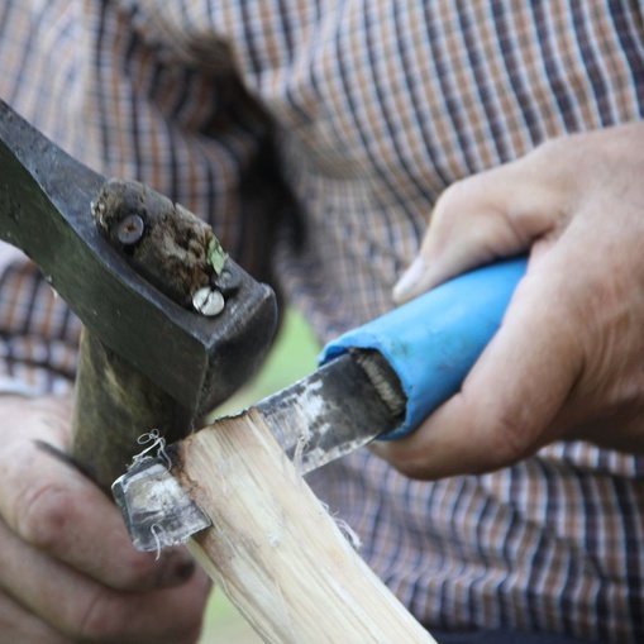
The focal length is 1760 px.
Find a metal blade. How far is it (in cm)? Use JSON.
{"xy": [297, 430], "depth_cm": 60.9}
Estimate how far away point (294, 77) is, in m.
0.816
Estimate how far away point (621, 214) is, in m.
0.633
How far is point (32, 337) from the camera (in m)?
0.893
